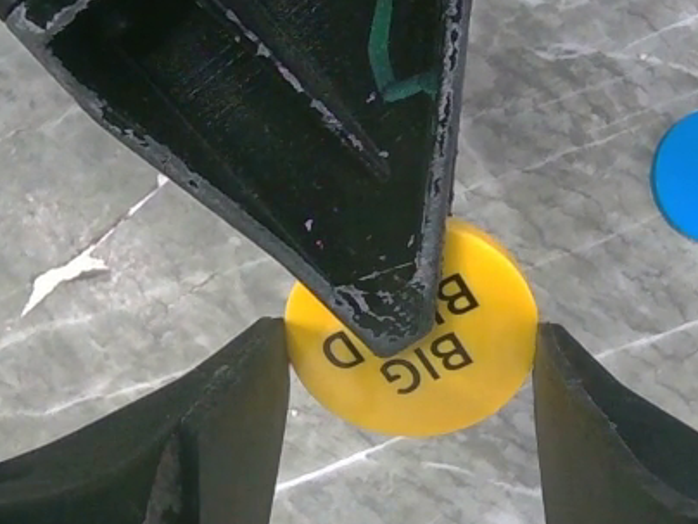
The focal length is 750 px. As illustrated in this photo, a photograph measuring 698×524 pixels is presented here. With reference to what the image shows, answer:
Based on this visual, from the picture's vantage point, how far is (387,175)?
0.123 m

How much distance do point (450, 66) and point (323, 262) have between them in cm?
4.1

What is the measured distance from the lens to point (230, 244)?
27.6cm

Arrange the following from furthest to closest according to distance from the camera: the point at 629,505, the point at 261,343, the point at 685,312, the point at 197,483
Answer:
1. the point at 685,312
2. the point at 261,343
3. the point at 197,483
4. the point at 629,505

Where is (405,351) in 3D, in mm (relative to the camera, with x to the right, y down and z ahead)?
(11, 18, 148)

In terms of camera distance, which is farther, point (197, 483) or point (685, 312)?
point (685, 312)

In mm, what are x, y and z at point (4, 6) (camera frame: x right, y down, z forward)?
(-44, -33, 101)

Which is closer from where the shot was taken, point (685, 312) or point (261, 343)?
point (261, 343)

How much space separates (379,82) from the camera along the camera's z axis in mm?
116

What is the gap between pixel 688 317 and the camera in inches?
10.39

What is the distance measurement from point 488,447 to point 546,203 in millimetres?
91

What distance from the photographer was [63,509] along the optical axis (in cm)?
6.5

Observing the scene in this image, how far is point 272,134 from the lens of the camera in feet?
0.399

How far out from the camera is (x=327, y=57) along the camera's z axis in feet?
0.378

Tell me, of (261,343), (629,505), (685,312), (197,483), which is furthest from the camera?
(685,312)

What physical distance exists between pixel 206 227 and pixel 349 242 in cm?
15.5

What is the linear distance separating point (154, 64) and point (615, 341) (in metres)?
0.205

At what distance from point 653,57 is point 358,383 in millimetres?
184

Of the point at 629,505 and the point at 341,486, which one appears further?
the point at 341,486

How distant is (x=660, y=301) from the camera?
0.868 ft

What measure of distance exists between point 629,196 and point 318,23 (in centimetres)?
18.6

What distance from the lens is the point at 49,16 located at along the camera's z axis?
0.101 metres

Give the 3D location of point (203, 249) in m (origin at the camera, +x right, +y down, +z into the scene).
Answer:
(-0.051, -0.005, 0.277)
